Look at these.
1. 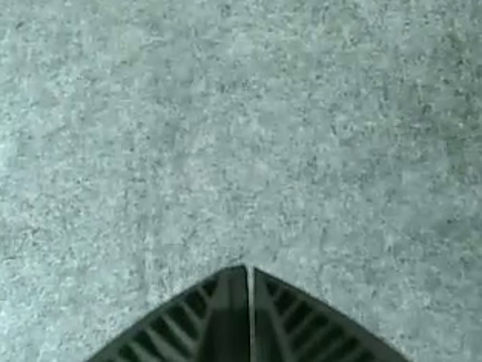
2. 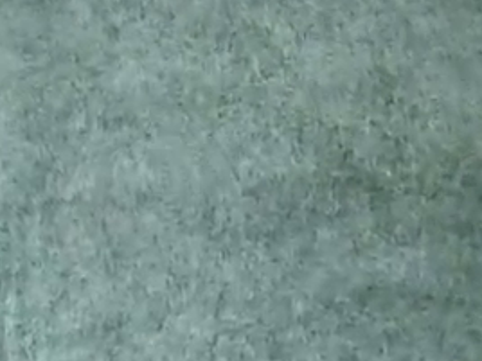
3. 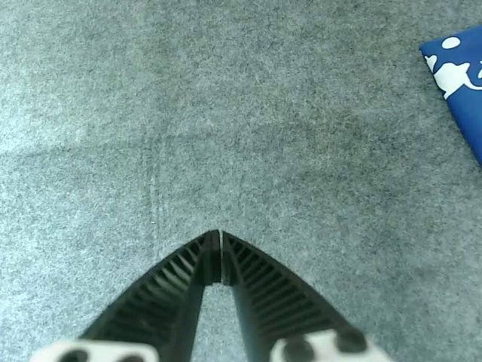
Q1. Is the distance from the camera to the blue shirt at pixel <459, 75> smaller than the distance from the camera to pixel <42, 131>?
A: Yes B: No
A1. A

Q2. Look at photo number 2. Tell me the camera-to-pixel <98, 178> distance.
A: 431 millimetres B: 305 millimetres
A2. B

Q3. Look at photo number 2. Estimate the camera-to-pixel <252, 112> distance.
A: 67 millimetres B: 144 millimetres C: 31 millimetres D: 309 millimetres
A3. D

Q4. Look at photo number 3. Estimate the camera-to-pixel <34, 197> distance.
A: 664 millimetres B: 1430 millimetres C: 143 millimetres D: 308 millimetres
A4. D

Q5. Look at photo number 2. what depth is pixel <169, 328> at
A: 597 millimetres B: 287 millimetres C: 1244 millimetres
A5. B

